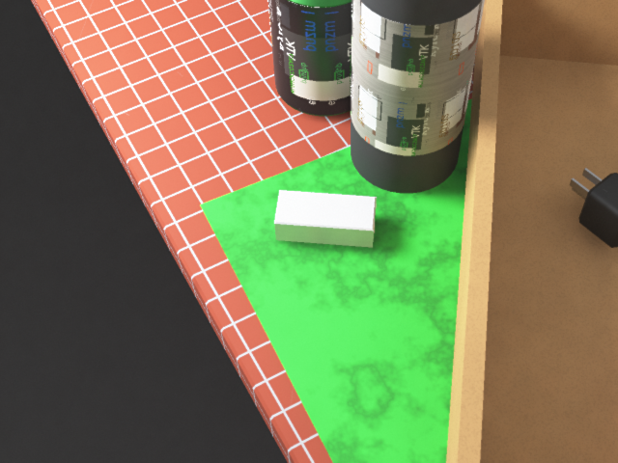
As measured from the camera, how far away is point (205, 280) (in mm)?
582

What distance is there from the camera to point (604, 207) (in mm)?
561

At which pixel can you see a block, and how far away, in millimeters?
[325, 218], 580 millimeters

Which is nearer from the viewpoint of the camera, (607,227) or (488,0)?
(607,227)

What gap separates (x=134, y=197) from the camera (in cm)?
152.1

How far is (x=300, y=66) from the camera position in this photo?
0.619m

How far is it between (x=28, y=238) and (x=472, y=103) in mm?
1015

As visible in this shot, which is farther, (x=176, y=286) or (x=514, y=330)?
(x=176, y=286)

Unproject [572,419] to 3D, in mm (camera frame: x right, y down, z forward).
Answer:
(150, 107, 516)

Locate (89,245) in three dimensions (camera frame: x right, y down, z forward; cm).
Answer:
(-35.5, 2.3, 146.7)

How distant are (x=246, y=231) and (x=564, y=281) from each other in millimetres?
206

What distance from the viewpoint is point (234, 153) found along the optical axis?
64.2cm

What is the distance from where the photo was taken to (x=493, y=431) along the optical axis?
513 millimetres

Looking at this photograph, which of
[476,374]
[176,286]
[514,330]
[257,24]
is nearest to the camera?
[476,374]

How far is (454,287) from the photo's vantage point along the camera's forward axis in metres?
0.572

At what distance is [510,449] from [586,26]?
317 mm

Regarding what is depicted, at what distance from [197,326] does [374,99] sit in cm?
87.6

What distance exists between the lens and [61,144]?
1.593 m
